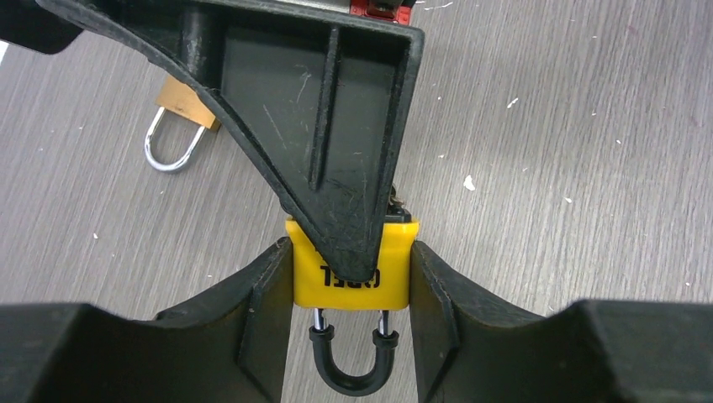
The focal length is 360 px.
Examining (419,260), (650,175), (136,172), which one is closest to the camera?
(419,260)

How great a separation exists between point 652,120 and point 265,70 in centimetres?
25.0

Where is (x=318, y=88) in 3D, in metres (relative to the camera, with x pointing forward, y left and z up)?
(0.109, 0.011, 0.034)

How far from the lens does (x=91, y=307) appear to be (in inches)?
1.48

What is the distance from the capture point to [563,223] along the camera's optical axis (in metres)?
0.232

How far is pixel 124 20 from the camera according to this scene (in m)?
0.098

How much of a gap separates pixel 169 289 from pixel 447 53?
28.8cm

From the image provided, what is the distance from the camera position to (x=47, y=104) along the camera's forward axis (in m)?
0.368

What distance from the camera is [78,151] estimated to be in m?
0.346

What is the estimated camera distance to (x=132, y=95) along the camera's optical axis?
34.3 centimetres

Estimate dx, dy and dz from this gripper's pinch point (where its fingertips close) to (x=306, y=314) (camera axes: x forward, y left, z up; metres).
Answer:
(0.114, 0.033, -0.063)

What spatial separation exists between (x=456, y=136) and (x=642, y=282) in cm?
14.5

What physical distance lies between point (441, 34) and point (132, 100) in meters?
0.286

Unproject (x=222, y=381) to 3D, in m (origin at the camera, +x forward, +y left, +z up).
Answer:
(0.065, 0.024, -0.032)

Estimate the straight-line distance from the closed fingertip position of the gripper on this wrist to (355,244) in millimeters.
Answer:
30

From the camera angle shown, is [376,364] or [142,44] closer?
[142,44]

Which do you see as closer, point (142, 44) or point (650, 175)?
point (142, 44)

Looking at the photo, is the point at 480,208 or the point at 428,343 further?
the point at 480,208

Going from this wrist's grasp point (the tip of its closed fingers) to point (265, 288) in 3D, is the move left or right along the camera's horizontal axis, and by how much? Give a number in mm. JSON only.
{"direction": "left", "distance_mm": 20}

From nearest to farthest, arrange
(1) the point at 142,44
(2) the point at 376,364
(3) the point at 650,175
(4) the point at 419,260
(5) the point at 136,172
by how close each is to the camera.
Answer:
1. (1) the point at 142,44
2. (4) the point at 419,260
3. (2) the point at 376,364
4. (3) the point at 650,175
5. (5) the point at 136,172

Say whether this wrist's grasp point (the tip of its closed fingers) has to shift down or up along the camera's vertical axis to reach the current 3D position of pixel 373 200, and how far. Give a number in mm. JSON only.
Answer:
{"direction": "up", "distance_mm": 19}

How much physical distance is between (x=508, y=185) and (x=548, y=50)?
10.2cm

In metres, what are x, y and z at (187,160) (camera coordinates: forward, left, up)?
(0.304, 0.142, 0.035)

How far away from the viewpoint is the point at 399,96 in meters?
0.102

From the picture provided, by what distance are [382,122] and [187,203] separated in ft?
0.811

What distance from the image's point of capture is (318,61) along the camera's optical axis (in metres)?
0.107

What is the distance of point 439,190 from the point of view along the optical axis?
25.6 cm
